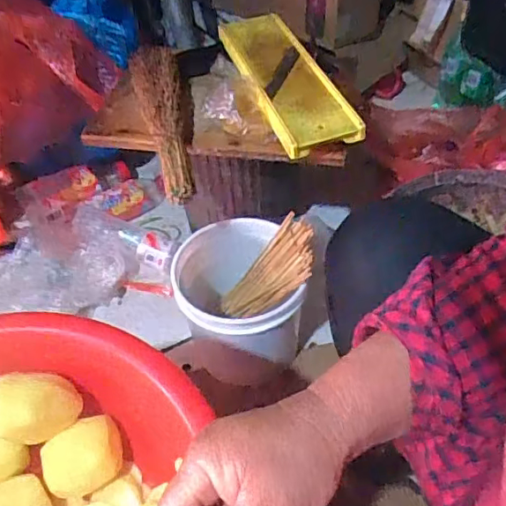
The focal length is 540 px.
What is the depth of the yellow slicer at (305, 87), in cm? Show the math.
Edge pixels: (220, 25), (363, 139)
Actual span across the view ≈ 25.7 cm
Span in the image = √((363 - 220)² + (139 - 25)²) = 183 px
Depth = focal length · actual span / span in the image = 540 · 25.7 / 183 = 75.8 cm
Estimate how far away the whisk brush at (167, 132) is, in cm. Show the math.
Edge pixels: (142, 47), (190, 197)
Actual span across the view ≈ 21.3 cm
Span in the image = √((190 - 142)² + (197 - 47)²) = 157 px
Depth = focal length · actual span / span in the image = 540 · 21.3 / 157 = 73.3 cm
